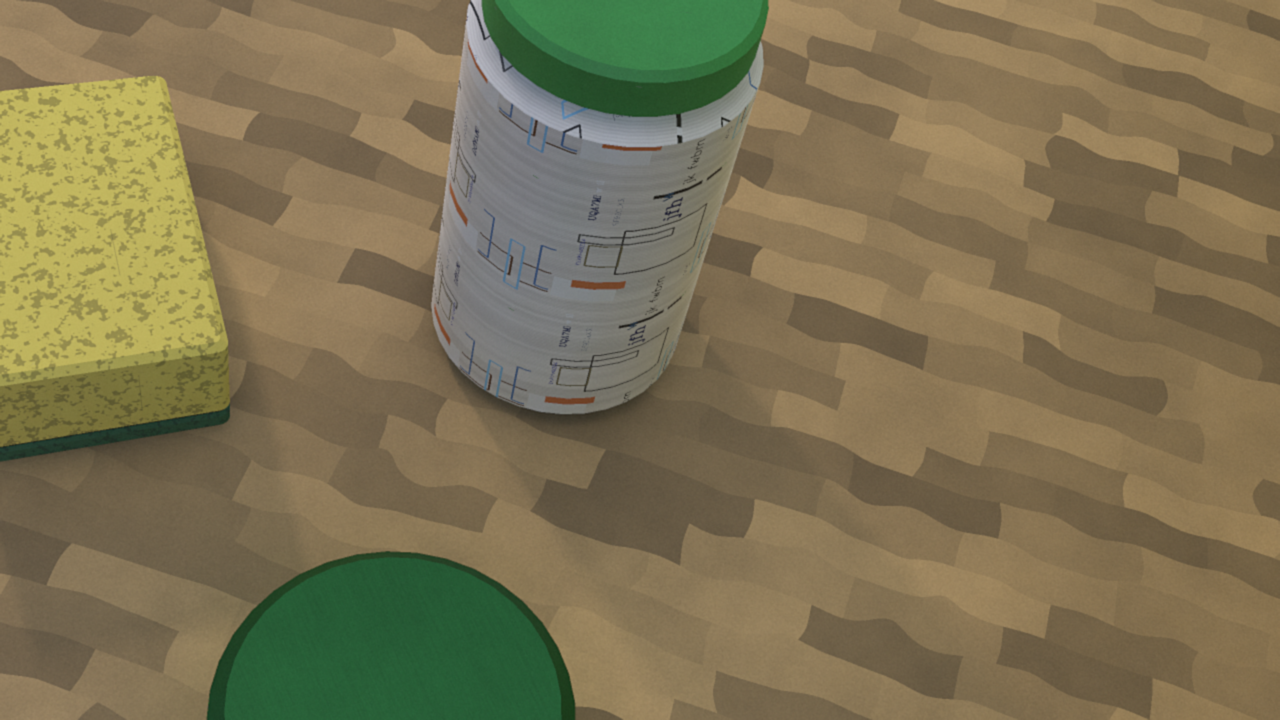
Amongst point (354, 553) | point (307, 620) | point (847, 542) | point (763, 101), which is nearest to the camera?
point (307, 620)

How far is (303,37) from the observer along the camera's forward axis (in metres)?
0.562

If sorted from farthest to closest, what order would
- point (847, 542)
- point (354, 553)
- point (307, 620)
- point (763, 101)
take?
1. point (763, 101)
2. point (847, 542)
3. point (354, 553)
4. point (307, 620)

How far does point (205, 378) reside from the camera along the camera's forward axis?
448 mm

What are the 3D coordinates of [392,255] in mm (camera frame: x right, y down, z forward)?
(-75, -32, 514)

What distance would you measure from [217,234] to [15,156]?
0.211 ft

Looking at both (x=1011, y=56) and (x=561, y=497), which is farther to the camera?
(x=1011, y=56)

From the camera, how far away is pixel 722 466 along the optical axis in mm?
489

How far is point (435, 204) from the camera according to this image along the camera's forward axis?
52.9cm

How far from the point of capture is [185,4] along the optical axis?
0.562 m

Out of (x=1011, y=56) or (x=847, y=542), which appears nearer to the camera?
(x=847, y=542)

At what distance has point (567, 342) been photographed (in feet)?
1.497

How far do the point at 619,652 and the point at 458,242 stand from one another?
0.117m

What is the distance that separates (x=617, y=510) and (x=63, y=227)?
0.168 metres

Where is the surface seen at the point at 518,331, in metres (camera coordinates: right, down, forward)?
(-0.033, -0.008, 0.457)

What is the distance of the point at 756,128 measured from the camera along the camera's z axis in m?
0.574

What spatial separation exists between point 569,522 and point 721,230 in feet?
0.403

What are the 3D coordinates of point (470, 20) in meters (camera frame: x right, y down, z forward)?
(-0.041, -0.082, 0.411)

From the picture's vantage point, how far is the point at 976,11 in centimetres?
63.1

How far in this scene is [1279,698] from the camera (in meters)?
0.476

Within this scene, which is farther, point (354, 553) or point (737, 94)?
point (354, 553)

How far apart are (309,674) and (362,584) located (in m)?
0.026

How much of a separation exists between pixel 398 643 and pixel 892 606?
0.478 ft
